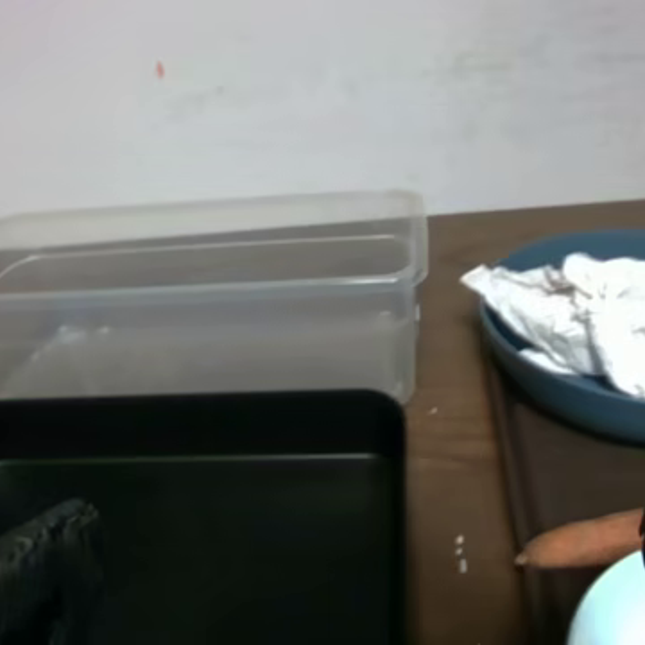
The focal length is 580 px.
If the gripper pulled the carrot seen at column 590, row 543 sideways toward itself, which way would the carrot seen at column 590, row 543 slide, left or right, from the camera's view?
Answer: left
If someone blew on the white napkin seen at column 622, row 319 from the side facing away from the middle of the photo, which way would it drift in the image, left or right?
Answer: left
